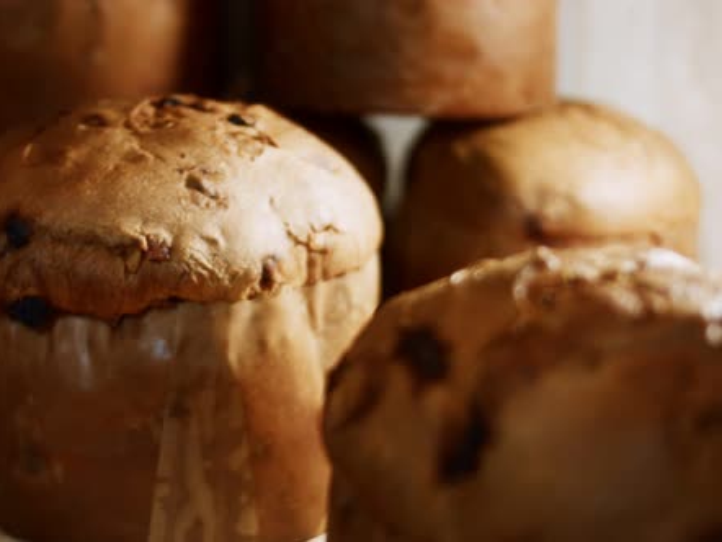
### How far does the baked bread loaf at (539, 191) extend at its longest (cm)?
15.3

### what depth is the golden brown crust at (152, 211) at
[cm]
66.2

